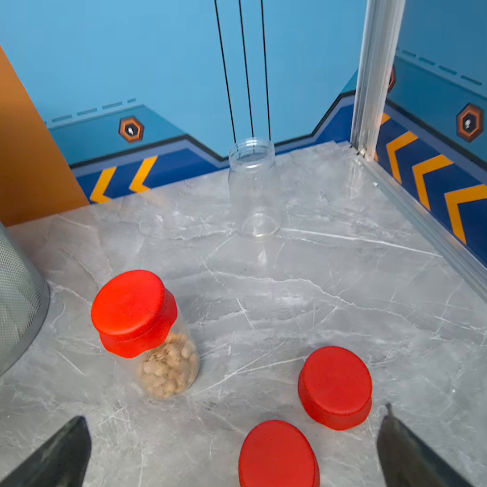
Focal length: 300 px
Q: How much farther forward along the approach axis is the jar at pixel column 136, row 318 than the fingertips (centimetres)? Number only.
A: 13.6
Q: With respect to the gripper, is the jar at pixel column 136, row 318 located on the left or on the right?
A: left
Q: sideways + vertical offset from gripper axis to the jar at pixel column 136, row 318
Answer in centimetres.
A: 8.0 left / 6.0 down
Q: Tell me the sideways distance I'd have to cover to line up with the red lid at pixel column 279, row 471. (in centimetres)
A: 3.7 right
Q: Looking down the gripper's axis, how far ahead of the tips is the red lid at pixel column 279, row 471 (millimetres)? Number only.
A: 89
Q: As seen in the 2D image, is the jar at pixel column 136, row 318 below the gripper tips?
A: no
